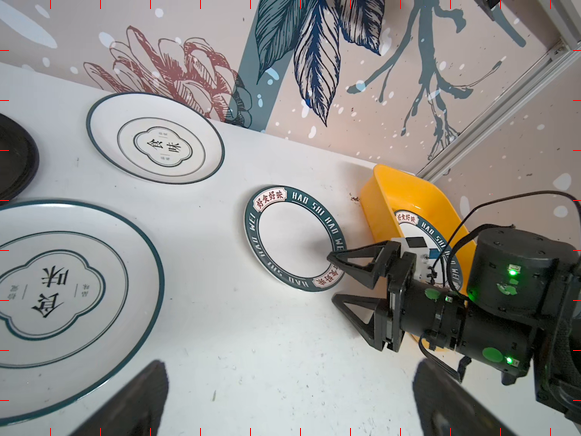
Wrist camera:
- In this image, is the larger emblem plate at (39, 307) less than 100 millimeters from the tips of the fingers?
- No
